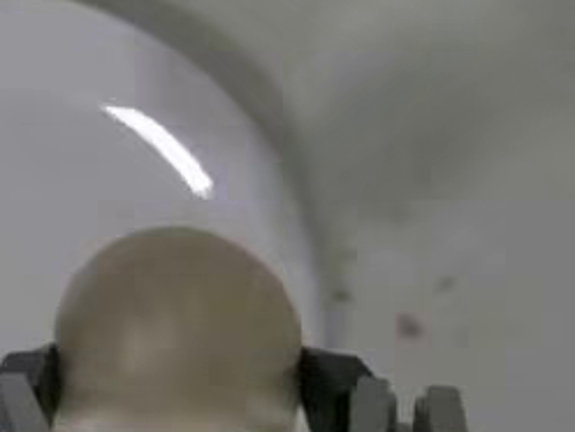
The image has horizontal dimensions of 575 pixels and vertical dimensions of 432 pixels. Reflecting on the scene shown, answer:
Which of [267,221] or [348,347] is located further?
[348,347]

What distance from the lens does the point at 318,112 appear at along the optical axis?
0.387 m

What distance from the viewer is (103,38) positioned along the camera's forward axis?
1.095ft

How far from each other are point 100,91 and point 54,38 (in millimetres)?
32

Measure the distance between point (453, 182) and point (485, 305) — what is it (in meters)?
0.072

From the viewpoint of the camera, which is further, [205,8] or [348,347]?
[348,347]

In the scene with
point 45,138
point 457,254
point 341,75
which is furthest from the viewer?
point 457,254

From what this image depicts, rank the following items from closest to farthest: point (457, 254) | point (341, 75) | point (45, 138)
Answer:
point (45, 138) → point (341, 75) → point (457, 254)

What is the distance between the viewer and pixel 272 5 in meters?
0.369

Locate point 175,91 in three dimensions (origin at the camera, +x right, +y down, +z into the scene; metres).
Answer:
(-0.053, -0.058, 0.349)

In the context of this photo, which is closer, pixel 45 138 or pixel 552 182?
pixel 45 138

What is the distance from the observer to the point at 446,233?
421 mm

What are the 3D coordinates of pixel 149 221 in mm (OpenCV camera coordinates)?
(-68, 3, 367)

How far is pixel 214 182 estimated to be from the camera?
0.367 metres

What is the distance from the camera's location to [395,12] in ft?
1.270

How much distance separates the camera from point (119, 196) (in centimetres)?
36.1

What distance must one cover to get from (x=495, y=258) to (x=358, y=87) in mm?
122

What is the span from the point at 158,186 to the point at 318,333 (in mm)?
117

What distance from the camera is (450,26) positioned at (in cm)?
39.7

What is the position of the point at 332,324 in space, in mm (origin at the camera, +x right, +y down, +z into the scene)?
(22, 56, 414)

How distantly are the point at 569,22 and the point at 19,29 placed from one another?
276 mm

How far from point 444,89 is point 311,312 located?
131mm

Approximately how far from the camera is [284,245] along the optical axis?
1.263 ft
